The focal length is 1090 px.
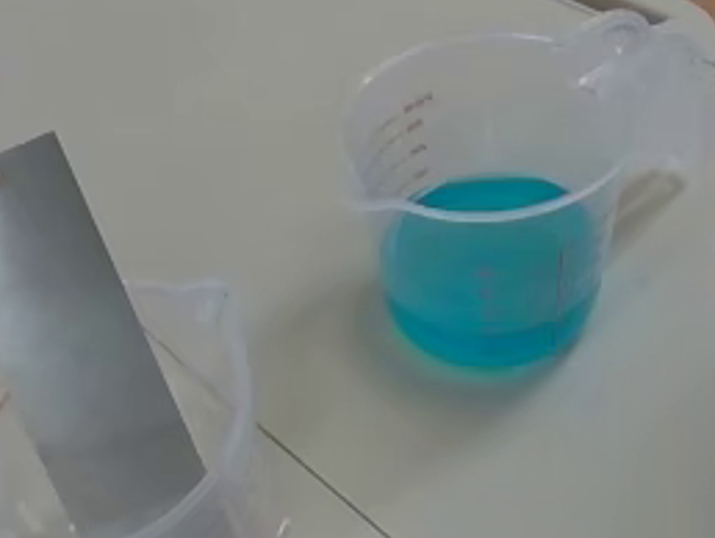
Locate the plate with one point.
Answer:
(67,336)

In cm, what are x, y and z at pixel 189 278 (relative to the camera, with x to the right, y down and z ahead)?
(-6.9, 0.4, 44.6)

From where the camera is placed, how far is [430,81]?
396 mm

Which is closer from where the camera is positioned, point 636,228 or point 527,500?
point 527,500

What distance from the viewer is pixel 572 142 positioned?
0.399m

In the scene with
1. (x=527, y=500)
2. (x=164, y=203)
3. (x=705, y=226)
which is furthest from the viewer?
(x=164, y=203)

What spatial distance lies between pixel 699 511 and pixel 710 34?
0.248 m

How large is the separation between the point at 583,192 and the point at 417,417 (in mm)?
99

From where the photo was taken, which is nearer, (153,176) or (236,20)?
(153,176)

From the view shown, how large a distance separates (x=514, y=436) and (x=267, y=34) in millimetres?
270

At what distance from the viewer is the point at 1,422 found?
1.049 ft

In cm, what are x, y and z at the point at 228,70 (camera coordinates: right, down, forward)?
(-6.4, -9.7, 53.9)

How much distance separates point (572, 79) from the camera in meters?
0.385

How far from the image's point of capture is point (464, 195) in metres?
0.422

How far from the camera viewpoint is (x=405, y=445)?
376mm

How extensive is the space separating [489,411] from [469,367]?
0.74 inches

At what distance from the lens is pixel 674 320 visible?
400 millimetres

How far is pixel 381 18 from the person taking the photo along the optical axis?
1.806 feet
